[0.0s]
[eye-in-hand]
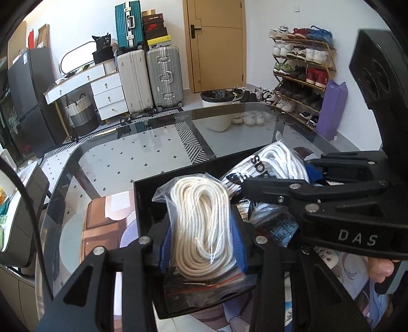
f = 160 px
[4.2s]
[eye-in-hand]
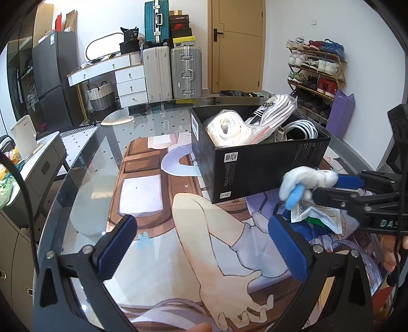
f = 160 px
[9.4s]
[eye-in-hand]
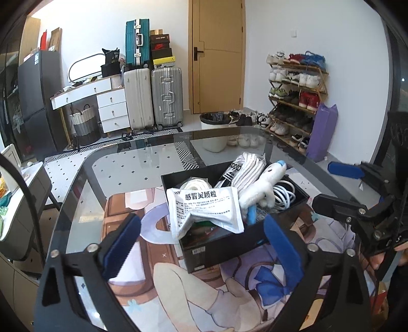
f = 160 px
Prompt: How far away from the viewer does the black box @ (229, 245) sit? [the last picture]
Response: About 149 millimeters

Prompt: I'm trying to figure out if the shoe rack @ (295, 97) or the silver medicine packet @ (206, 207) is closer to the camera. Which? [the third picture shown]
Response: The silver medicine packet

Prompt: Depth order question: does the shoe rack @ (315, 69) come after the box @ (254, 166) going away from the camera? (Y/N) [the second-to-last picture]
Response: Y

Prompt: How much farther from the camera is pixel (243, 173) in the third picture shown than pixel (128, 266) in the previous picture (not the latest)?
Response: 76 millimeters

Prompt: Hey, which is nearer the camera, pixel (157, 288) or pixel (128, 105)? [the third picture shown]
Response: Pixel (157, 288)

